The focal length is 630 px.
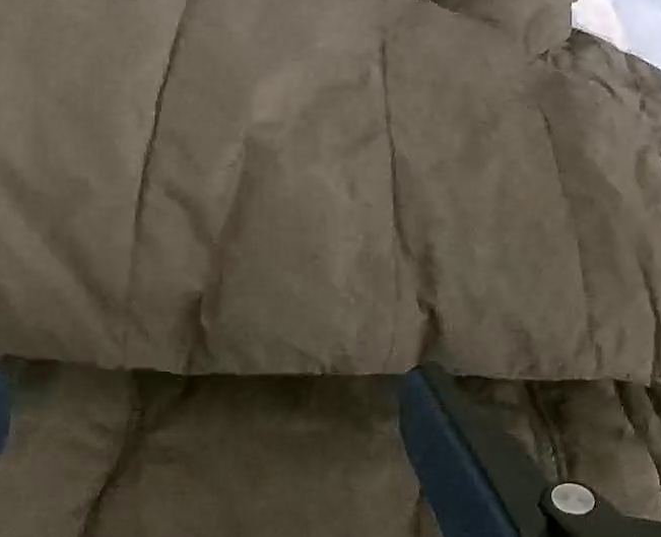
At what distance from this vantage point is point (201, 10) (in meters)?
0.198

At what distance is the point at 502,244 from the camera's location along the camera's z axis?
0.189 m

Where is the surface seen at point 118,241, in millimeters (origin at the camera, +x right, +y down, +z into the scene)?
(-55, -7, 157)

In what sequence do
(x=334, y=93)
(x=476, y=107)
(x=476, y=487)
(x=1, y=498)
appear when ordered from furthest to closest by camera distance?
(x=476, y=107), (x=334, y=93), (x=1, y=498), (x=476, y=487)

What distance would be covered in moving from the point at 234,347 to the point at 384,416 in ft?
0.202

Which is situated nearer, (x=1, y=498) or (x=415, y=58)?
(x=1, y=498)

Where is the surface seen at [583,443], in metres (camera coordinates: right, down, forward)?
(0.100, 0.068, 0.223)

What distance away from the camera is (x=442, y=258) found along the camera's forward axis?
0.183 metres

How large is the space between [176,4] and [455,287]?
0.132 meters

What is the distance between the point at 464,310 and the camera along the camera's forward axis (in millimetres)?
186

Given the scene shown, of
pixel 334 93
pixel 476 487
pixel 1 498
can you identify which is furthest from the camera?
pixel 334 93

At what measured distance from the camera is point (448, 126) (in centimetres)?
20.2

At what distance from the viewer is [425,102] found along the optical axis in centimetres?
20.4

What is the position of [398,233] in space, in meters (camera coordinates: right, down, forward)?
(0.020, -0.010, 0.180)

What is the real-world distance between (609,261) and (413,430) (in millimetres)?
124

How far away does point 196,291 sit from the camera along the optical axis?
0.160 metres

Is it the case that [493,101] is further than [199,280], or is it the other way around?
[493,101]

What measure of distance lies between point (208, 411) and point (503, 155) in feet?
0.409

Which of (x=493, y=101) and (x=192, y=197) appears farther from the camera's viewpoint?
(x=493, y=101)

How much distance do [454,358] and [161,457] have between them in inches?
3.55

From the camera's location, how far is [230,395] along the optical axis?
0.606 ft

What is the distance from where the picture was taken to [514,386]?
228mm

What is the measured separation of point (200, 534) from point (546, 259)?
132 millimetres
